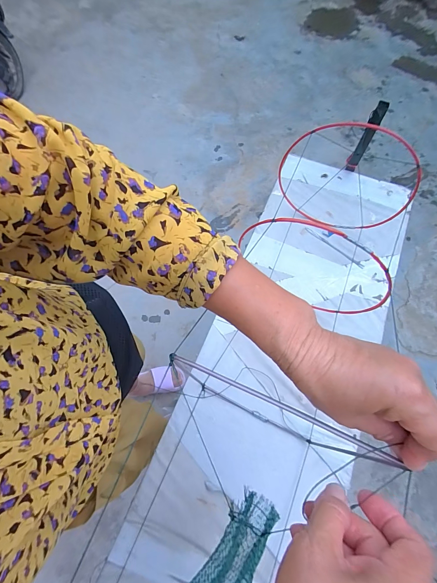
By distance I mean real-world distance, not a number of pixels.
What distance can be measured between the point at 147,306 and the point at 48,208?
109.2cm

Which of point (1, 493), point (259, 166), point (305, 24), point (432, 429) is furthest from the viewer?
point (305, 24)

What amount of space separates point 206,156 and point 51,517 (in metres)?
1.652

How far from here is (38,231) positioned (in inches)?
7.27

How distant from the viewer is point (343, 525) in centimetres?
17.3

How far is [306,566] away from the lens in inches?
5.86

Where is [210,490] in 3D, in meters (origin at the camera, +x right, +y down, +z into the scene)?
(-0.012, 0.307, 0.427)

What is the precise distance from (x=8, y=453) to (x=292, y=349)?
0.203m

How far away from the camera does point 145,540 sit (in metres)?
0.410

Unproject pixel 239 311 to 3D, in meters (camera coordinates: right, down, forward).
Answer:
(0.015, 0.014, 0.197)

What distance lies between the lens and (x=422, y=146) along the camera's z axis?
159.4 centimetres

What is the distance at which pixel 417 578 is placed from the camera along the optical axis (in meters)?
0.148

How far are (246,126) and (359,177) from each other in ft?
4.190

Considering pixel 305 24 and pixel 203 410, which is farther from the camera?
pixel 305 24

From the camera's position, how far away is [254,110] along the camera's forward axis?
169.4cm

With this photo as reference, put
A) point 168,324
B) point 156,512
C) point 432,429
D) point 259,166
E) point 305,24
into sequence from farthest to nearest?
point 305,24 > point 259,166 > point 168,324 > point 156,512 > point 432,429

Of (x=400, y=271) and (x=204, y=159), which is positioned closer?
(x=400, y=271)

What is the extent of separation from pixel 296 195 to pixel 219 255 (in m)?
0.515

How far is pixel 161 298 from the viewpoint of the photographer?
48.73 inches

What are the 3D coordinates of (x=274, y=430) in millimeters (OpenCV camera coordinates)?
(92, 230, 459)

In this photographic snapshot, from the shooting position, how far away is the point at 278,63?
183.3cm

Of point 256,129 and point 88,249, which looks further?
point 256,129

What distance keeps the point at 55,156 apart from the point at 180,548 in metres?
0.514
